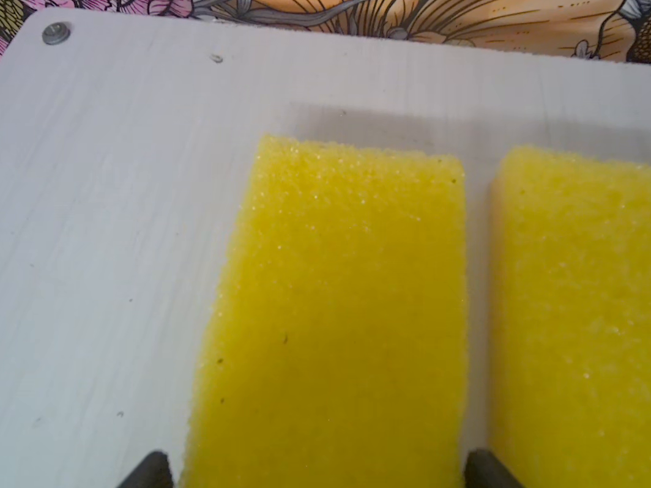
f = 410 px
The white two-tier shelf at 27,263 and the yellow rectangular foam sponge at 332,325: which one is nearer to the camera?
The yellow rectangular foam sponge, by the look of it.
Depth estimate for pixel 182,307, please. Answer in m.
0.129 m, roughly.
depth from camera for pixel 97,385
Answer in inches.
Looks like 4.7 in.
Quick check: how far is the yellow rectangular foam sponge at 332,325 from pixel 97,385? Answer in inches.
Estimated: 2.8 in.
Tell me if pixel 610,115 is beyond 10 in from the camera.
no
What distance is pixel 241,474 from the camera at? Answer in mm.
Depth: 94 mm.
